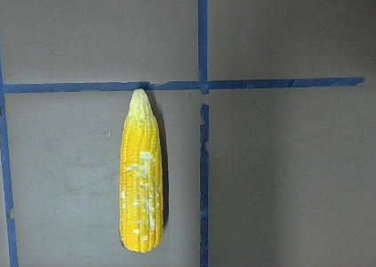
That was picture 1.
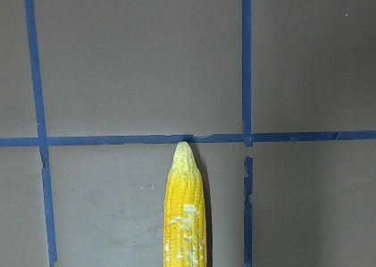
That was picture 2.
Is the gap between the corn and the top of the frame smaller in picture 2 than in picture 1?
no
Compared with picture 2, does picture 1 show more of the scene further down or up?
down
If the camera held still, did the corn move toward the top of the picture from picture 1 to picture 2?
no
